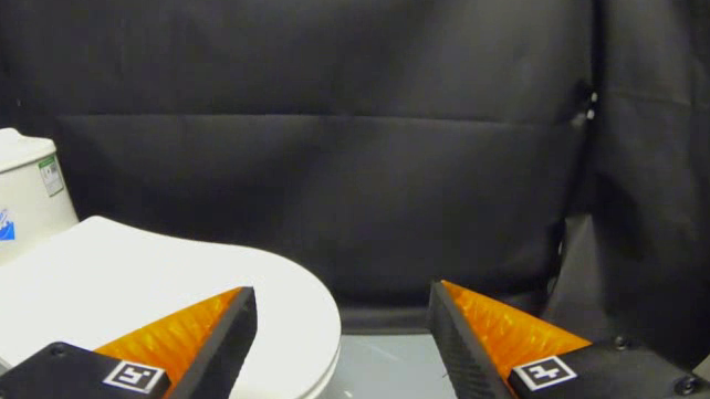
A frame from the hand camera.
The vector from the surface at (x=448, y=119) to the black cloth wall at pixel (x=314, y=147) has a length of 10.5 in.
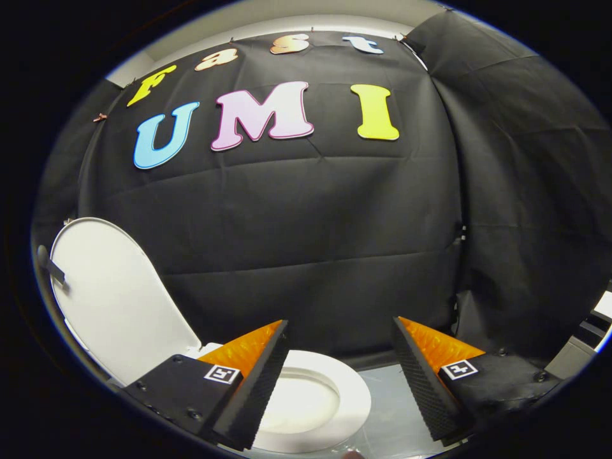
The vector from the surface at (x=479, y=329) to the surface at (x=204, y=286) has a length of 43.4 in.
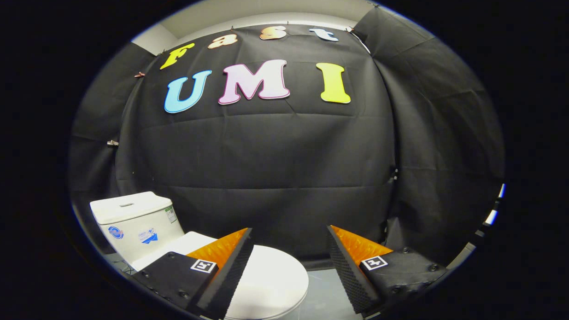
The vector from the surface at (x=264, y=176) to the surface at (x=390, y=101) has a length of 33.4 in.
